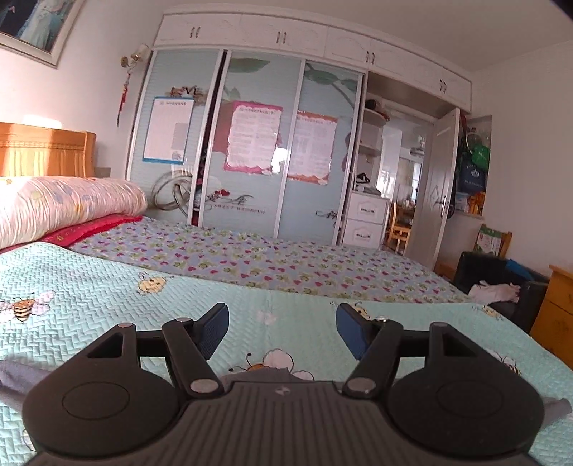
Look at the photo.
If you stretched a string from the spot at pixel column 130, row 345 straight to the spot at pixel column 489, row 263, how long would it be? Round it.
2.1 metres
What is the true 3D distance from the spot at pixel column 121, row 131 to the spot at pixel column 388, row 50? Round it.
2.7 metres
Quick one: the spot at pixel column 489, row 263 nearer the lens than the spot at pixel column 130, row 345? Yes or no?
No
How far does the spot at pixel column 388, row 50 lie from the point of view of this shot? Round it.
2.0 metres
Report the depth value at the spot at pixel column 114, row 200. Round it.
1.1 metres
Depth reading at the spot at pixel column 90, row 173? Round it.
1.4 metres
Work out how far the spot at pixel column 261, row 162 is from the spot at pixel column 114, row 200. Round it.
1.4 metres
